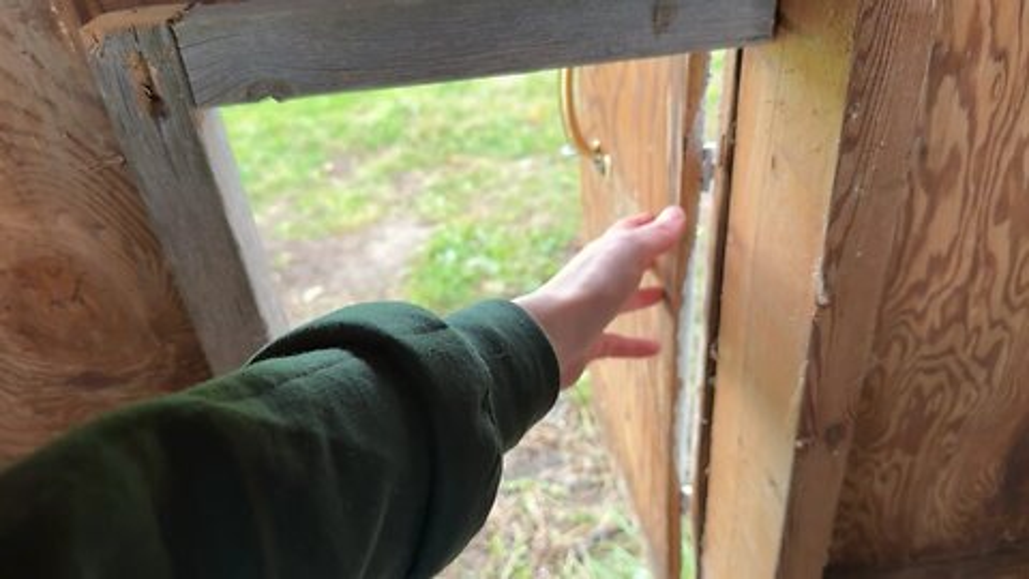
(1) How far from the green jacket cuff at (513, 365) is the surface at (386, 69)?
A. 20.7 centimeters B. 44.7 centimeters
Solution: A
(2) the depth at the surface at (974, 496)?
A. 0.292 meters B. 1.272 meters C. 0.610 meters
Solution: B
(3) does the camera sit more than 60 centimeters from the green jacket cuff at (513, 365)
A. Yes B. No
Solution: A
